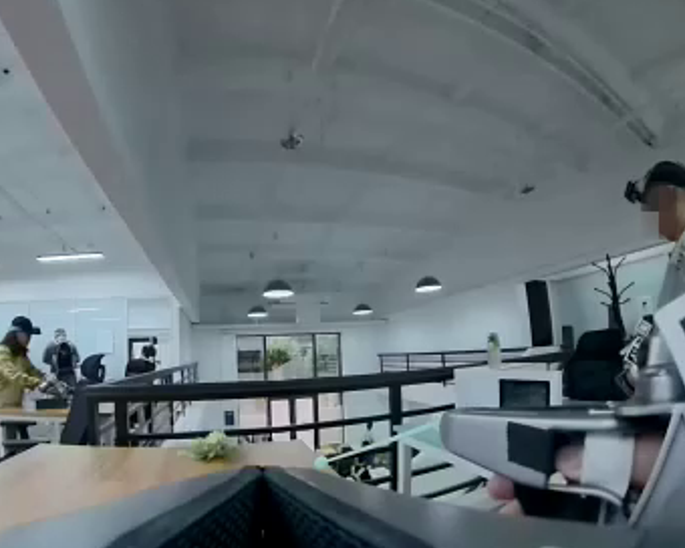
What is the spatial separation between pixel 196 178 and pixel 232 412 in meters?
6.501

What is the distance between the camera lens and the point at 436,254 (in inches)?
295.33

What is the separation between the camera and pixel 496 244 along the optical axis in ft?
21.373

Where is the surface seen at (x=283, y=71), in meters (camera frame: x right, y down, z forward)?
(-0.481, -1.980, 2.714)

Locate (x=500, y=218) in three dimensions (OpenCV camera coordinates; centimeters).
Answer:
(333.3, -120.6, 640.1)

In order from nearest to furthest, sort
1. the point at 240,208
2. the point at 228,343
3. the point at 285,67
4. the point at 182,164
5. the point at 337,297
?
the point at 285,67, the point at 182,164, the point at 240,208, the point at 228,343, the point at 337,297

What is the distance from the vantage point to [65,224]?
13.387 feet

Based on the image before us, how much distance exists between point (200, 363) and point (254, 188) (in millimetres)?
4017

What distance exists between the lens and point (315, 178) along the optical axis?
4.539 metres

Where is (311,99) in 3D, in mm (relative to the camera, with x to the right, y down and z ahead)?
(-265, -1883, 3136)

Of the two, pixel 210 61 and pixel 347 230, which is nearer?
pixel 210 61

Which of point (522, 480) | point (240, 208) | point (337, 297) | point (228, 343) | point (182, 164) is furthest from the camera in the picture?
point (337, 297)

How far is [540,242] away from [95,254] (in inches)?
323.84

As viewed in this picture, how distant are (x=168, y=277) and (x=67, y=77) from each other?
9.838 ft

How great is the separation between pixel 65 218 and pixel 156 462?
5495mm

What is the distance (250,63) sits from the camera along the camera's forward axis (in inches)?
99.90

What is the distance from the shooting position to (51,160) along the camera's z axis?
2.738 m

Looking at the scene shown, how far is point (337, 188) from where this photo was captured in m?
4.872

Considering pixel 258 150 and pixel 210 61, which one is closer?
pixel 210 61

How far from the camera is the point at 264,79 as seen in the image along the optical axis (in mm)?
2762

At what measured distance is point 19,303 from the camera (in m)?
3.757

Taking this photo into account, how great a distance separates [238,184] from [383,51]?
2665mm
